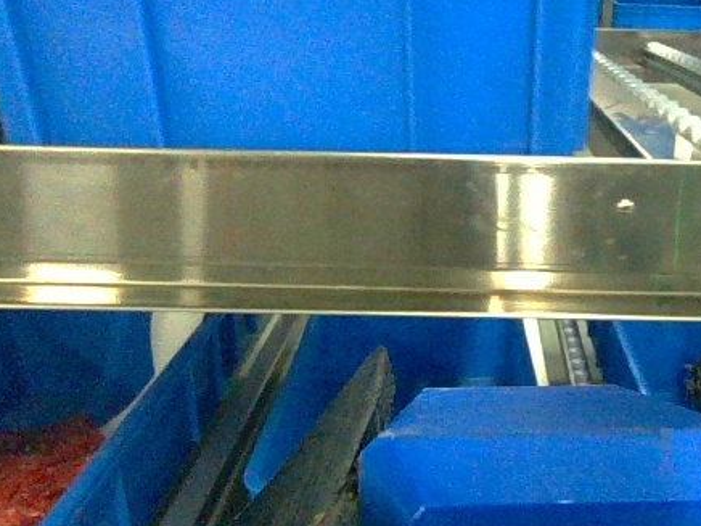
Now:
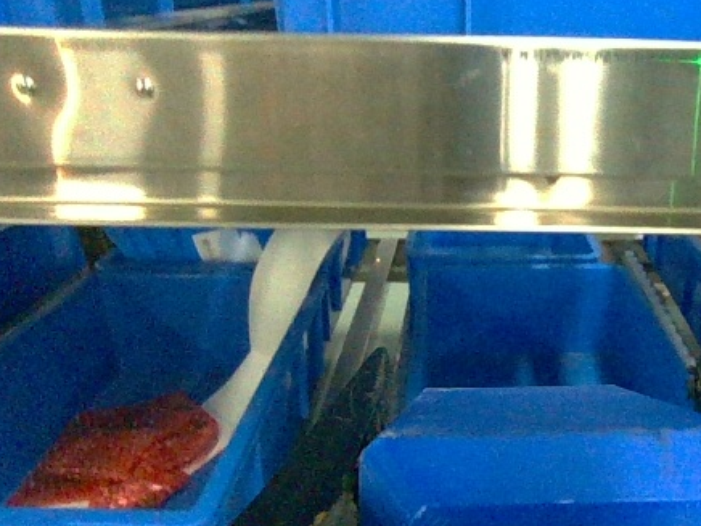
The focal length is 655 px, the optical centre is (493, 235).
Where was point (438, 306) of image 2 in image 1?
[336, 333]
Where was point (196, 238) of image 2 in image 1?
hidden
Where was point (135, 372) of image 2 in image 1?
[44, 397]
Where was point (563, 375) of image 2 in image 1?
hidden
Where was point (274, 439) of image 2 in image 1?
[145, 468]
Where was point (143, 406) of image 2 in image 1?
[42, 431]
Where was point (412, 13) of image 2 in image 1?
[112, 118]
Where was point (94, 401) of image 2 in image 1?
out of view
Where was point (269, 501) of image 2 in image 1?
on the gripper
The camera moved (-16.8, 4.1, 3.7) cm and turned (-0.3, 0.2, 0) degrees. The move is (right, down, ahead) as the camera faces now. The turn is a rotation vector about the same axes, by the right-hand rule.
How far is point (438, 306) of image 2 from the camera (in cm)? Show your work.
Same point in image 1: (336, 333)
Lens distortion: small
Without the rotation = (336, 333) rotated by (0.3, -0.2, 0) degrees = (334, 330)
Shift in x = 334 - 438 = -104 px
Pixels from centre = 334 - 493 = -159 px
Depth = (focal length * move right - pixels from centre * move ahead) / shift = (655 * (-16.8) - (-159) * 3.7) / (-104) = (-11004 - (-588.3)) / (-104) = -10415.7 / (-104) = 100.2 cm
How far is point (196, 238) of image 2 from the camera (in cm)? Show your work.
Same point in image 1: hidden, so can't triangulate
Depth by eye ~ 93.9 cm
